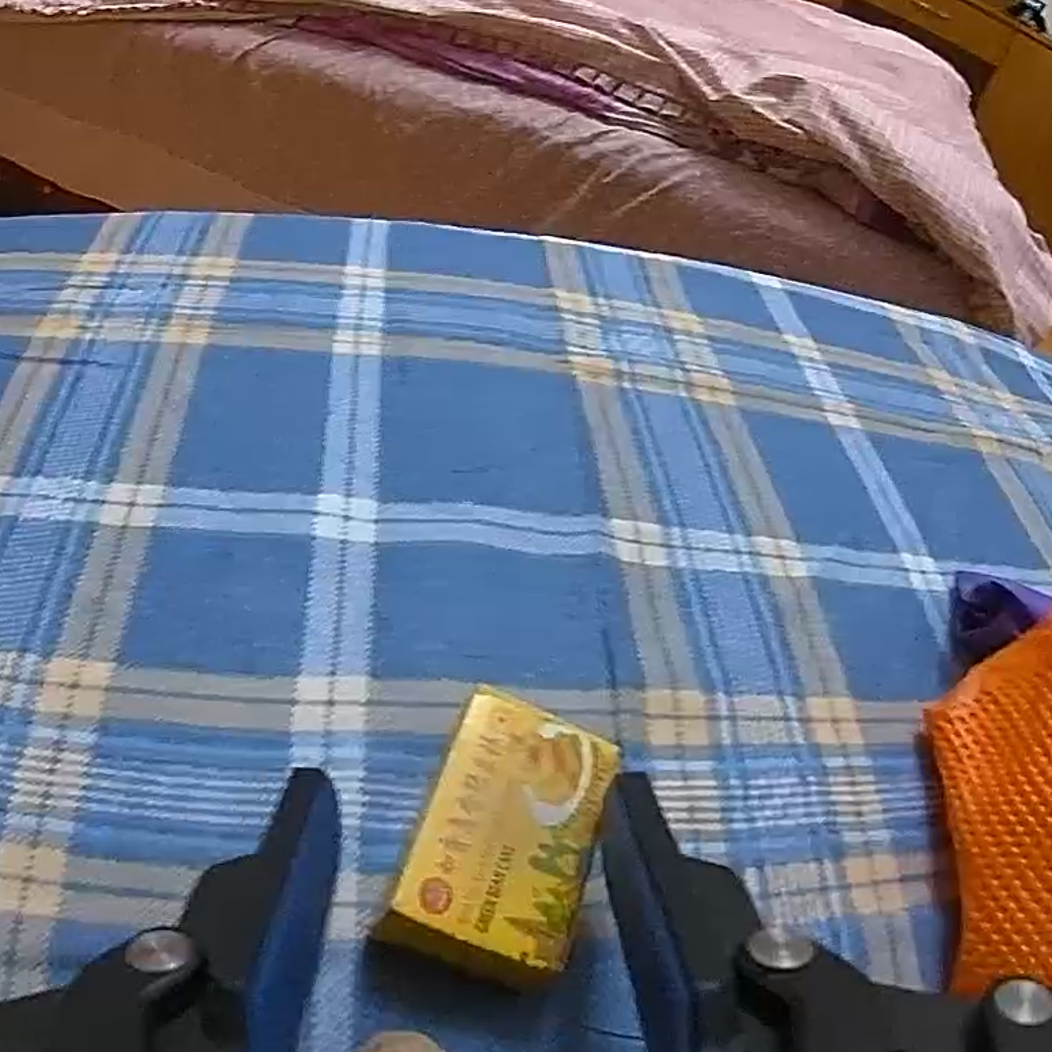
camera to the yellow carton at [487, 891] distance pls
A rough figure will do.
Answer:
11 cm.
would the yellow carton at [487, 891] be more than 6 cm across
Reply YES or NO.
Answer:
NO.
